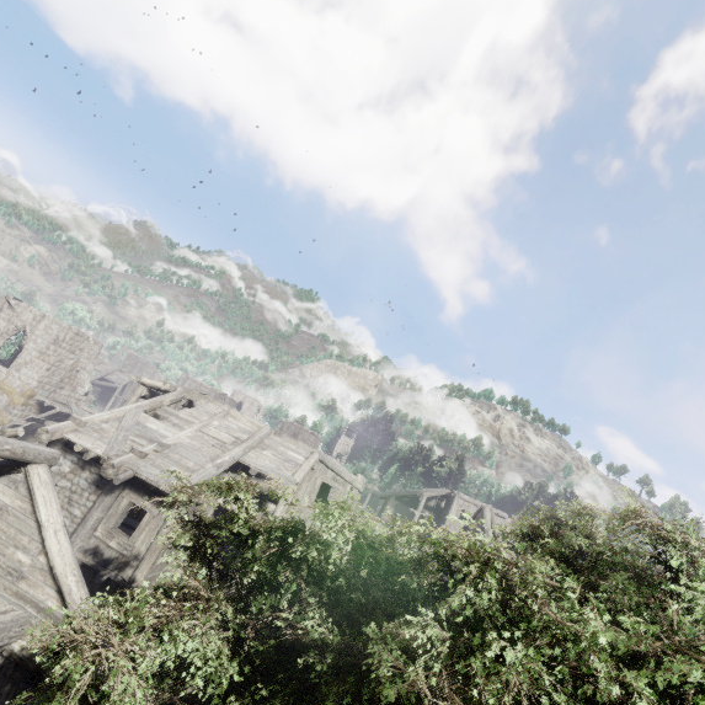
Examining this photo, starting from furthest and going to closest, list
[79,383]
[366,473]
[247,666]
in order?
[366,473], [79,383], [247,666]

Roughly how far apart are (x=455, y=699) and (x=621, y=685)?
2066 millimetres

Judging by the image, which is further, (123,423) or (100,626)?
(123,423)

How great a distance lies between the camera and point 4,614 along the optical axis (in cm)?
810

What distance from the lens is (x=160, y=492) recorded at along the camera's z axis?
12.7m

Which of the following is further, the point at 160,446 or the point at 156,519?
the point at 160,446

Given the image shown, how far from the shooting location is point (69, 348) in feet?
90.8

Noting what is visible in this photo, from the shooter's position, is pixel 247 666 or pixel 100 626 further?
pixel 247 666

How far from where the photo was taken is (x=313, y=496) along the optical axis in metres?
16.9

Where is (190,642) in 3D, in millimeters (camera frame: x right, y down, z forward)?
(-2165, 3897, 5209)

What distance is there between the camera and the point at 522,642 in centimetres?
388

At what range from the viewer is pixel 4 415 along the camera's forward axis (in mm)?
25577

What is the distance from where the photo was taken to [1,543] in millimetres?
9125

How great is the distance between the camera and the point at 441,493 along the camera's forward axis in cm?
3488

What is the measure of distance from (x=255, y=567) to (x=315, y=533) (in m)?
1.14

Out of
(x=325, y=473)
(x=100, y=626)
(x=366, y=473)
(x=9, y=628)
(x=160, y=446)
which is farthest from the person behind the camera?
(x=366, y=473)

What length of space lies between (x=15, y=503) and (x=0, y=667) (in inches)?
129

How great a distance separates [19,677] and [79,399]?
26.5m

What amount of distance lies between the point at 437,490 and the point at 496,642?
1418 inches

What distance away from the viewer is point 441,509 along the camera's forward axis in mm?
36632

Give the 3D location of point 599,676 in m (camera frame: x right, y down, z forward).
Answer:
(2.32, 3.05, 3.50)

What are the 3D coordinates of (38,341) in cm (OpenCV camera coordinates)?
(-2090, -62, 2718)

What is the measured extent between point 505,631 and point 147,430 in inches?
564
